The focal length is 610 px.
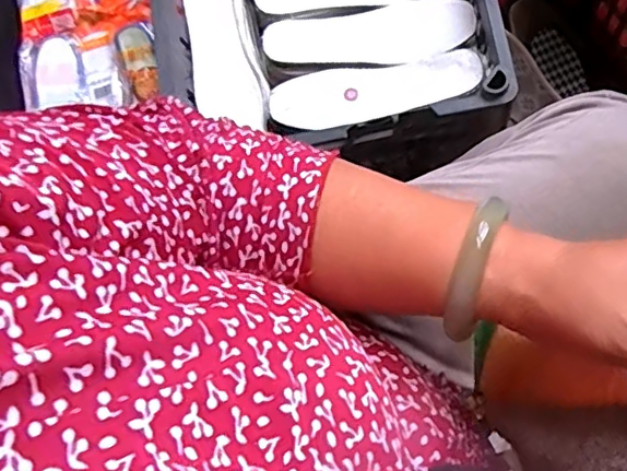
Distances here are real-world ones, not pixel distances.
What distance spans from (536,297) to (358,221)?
3.68 inches

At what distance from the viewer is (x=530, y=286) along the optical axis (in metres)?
0.264

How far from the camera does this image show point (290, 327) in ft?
0.860

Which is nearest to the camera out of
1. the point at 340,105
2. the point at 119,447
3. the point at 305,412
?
the point at 119,447

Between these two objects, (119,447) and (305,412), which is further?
(305,412)

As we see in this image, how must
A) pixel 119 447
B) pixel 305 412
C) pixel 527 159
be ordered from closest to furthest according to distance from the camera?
pixel 119 447, pixel 305 412, pixel 527 159

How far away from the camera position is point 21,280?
0.202 m

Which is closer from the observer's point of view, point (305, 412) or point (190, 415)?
point (190, 415)

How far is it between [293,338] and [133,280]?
0.214 feet

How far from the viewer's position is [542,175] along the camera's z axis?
38.6 centimetres

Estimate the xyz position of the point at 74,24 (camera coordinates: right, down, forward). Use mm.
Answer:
(-335, -308, 948)

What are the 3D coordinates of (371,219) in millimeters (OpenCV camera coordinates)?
(30, -8, 301)

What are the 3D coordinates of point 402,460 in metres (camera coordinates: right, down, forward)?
(0.038, 0.092, 0.257)

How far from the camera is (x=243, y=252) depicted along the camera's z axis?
0.324 meters

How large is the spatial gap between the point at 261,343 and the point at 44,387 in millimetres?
80

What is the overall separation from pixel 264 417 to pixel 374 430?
0.050m

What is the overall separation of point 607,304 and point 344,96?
442mm

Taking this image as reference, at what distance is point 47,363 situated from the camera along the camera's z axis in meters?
0.189

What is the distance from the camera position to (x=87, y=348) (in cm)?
20.0

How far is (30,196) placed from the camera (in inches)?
8.80

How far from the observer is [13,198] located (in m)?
0.218

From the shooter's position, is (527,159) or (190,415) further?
(527,159)

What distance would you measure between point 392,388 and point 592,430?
0.101 metres
